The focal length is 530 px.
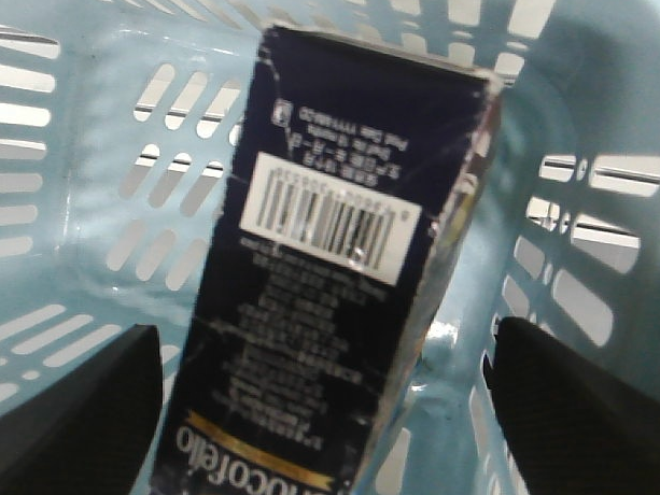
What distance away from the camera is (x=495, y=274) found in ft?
0.804

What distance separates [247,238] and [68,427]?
0.143 feet

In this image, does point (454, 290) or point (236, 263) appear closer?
point (236, 263)

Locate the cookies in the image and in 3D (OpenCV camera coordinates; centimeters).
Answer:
(337, 277), at (0.1, 0.6, 10.0)

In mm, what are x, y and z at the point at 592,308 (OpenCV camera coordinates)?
(61, 14, 125)

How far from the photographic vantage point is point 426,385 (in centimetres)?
26.5

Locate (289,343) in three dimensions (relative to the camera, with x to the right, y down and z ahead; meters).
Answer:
(-0.008, 0.018, 0.103)

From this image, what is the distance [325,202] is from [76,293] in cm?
23.6

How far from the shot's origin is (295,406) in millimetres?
103

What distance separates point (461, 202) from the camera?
0.318 feet

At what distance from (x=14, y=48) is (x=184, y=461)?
215 mm

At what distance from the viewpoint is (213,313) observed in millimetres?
107

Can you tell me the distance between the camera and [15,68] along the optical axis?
240 mm

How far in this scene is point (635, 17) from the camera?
4.15 inches

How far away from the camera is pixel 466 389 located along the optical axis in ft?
0.846

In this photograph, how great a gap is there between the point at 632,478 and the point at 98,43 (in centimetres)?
28.6

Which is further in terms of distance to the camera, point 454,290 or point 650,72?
point 454,290
